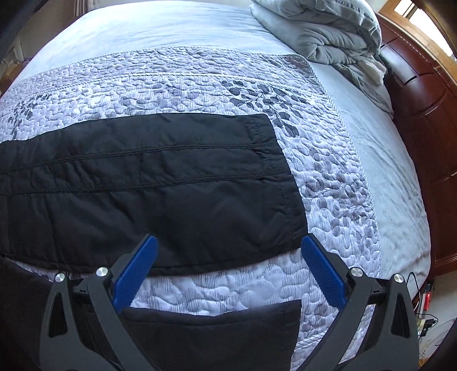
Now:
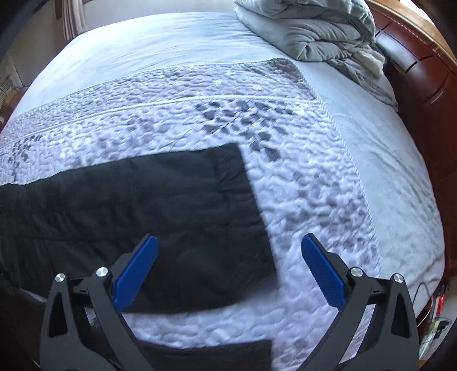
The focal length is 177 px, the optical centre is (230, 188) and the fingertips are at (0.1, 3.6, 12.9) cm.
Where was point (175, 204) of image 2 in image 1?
[212, 156]
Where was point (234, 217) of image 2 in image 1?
[267, 173]
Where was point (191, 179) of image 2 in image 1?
[226, 137]
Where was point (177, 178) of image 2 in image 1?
[212, 135]
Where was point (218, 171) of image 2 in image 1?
[251, 134]
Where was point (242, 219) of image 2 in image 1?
[276, 175]
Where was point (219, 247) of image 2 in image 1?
[256, 198]
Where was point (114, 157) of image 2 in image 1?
[140, 113]
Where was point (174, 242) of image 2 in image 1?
[212, 191]
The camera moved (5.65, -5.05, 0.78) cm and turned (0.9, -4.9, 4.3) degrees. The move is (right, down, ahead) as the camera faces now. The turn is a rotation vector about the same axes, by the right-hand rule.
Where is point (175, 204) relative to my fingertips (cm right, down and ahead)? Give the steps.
Match in image 1: (212, 156)
Lens distortion: small
Corrected for the turn = (212, 156) rotated by (-0.9, 4.9, -4.3) degrees = (225, 160)
Disparity in x = 225 - 175 = 50 px
Pixels from centre = 225 - 230 = -5 px
Depth = (focal length × move right - pixels from centre × move ahead) / disparity = (177 × 5.65 - (-5) × 0.78) / 50 = (1000.05 - (-3.9)) / 50 = 1003.95 / 50 = 20.1 cm
Right of the camera ≈ -6.5 cm
Down from the camera ≈ 1.9 cm
From the fingertips = (right, down, depth) - fingertips = (-6.5, 1.9, 20.1) - (0.1, 3.6, 12.9) = (-6.6, -1.7, 7.2) cm
Is that point where the fingertips would close? no
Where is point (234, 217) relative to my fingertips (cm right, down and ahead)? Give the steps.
Match in image 1: (267, 173)
Lens distortion: small
Corrected for the turn = (267, 173) rotated by (-0.9, 4.9, -4.3) degrees = (282, 172)
Disparity in x = 282 - 234 = 48 px
Pixels from centre = 282 - 230 = 52 px
Depth = (focal length × move right - pixels from centre × move ahead) / disparity = (177 × 5.65 - 52 × 0.78) / 48 = (1000.05 - 40.56) / 48 = 959.49 / 48 = 20.0 cm
Right of the camera = (x - centre x) × depth / focal length = (234 - 230) × 20.0 / 177 = 0.5 cm
Down from the camera = (y - centre y) × depth / focal length = (217 - 188) × 20.0 / 177 = 3.3 cm
From the fingertips = (right, down, depth) - fingertips = (0.5, 3.3, 20.0) - (0.1, 3.6, 12.9) = (0.4, -0.3, 7.1) cm
Is that point where the fingertips would close? no
